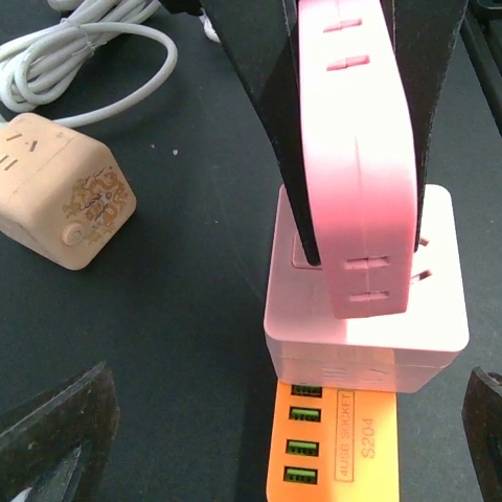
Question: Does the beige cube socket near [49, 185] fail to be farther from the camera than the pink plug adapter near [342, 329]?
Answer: no

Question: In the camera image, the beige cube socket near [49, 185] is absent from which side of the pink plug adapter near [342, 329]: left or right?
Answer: right

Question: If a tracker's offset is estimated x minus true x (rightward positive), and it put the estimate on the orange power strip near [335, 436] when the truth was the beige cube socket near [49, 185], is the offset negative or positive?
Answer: positive

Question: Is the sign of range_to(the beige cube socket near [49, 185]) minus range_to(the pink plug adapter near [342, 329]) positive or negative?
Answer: positive

